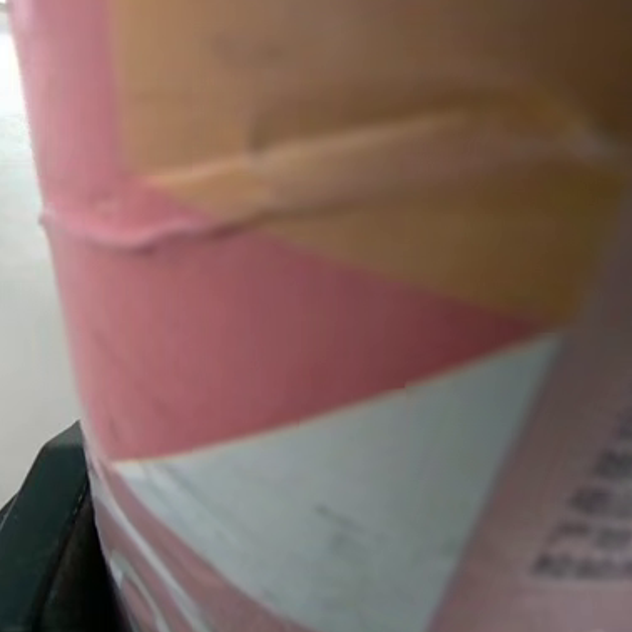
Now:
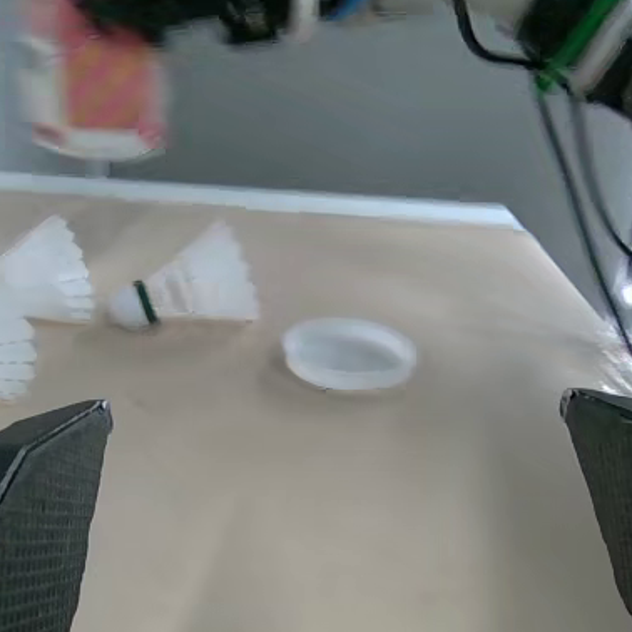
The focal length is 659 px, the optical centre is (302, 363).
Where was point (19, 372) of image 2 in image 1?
out of view
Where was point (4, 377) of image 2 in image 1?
out of view
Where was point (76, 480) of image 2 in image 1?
on the gripper
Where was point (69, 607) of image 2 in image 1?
on the gripper
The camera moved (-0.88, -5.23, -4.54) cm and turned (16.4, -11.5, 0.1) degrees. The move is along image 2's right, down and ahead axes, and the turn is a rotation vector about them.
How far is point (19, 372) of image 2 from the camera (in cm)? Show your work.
In image 1: out of view, so can't triangulate
Estimated depth ≈ 30.4 cm
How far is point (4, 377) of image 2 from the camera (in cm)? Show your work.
In image 1: out of view, so can't triangulate
Estimated depth ≈ 29.4 cm
